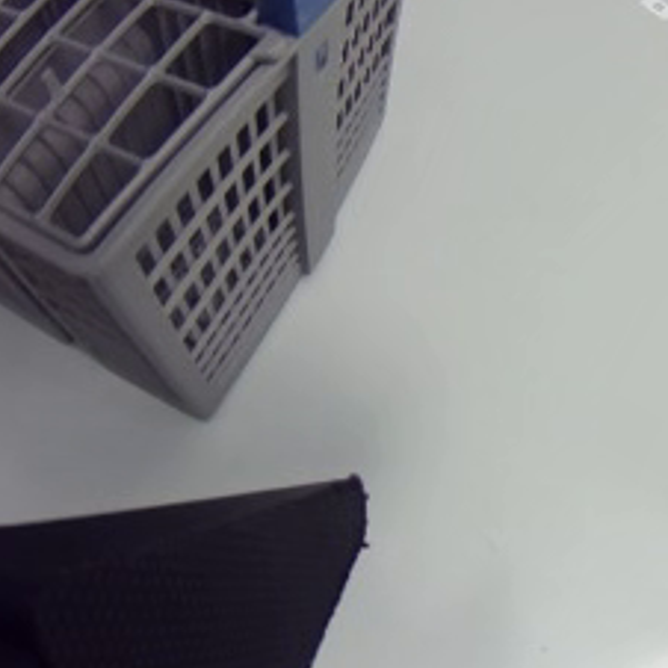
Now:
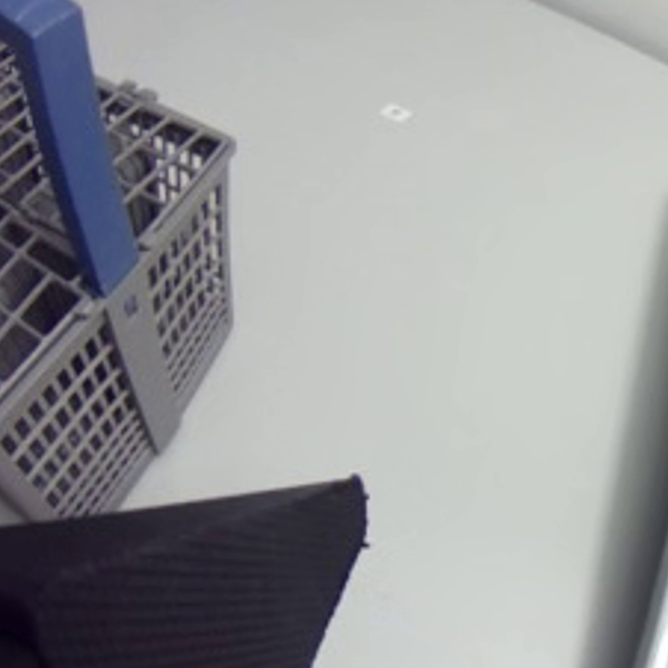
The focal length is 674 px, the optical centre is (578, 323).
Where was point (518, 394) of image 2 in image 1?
out of view
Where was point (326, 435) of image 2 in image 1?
[514, 420]
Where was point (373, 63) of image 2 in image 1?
out of view
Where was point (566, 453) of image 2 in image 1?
out of view
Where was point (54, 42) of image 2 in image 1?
out of view
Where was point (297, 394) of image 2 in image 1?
[485, 354]
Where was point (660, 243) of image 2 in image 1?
out of view
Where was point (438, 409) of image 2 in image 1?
[664, 410]
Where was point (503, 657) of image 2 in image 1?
out of view
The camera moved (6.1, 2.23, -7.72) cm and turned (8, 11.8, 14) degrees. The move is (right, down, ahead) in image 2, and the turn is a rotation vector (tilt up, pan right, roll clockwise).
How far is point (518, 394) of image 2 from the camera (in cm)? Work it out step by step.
Same point in image 1: out of view, so can't triangulate
Depth by eye ≈ 34.5 cm
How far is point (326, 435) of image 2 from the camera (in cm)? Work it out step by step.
Same point in image 1: (514, 420)
Lens distortion: too large to triangulate
Depth by eye ≈ 29.2 cm
